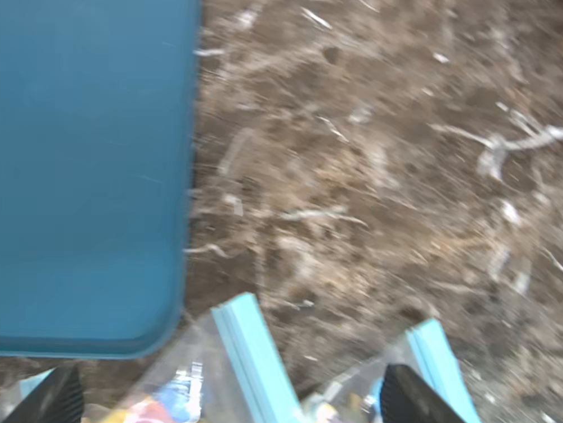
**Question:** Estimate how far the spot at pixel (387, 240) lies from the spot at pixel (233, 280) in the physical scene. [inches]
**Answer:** 4.4 in.

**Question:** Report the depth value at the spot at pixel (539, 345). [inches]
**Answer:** 10.8 in.

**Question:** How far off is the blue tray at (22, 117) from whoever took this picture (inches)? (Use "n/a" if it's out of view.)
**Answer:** 11.0 in.

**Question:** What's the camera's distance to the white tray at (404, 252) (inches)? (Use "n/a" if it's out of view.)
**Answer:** n/a

